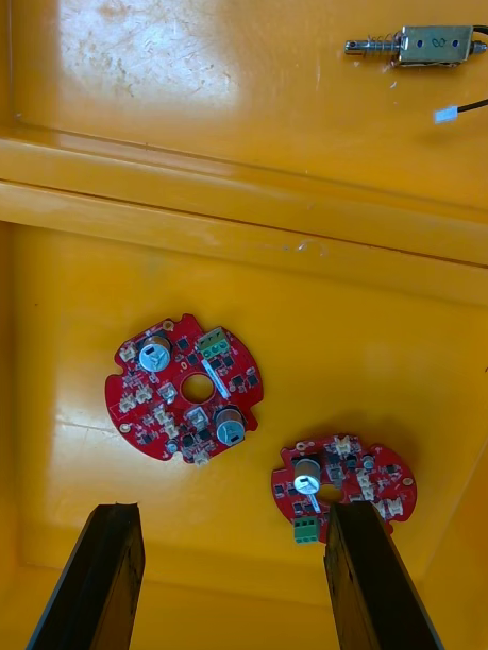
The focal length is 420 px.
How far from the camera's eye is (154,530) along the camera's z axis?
30.1 cm

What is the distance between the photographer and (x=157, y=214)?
157 mm

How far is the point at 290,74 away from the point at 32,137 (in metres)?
0.127

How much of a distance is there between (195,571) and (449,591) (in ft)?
0.585

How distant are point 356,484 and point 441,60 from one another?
23.3cm

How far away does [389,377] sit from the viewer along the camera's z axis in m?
0.252

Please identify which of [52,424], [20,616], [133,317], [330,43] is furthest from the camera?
[20,616]

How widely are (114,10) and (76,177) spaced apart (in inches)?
3.84

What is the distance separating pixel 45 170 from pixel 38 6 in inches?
3.91

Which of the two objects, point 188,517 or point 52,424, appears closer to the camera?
point 52,424

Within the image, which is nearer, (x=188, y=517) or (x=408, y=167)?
(x=408, y=167)

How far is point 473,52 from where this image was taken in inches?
7.30

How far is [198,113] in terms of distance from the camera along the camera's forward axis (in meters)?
0.203

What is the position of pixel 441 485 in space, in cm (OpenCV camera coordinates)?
(13.2, 10.8, 28.1)

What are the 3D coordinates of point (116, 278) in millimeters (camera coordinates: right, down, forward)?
(-72, -26, 233)

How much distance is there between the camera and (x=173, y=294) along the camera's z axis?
0.773ft

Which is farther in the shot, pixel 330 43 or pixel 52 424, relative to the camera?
pixel 52 424

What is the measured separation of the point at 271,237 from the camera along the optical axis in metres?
0.159

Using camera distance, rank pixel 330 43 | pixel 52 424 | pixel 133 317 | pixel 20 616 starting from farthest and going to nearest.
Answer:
pixel 20 616 → pixel 52 424 → pixel 133 317 → pixel 330 43

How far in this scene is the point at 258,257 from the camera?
16.2 centimetres

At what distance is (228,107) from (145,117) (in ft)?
0.136

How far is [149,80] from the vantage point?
0.650 ft

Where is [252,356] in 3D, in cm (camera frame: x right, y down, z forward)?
(0.5, 1.9, 24.8)
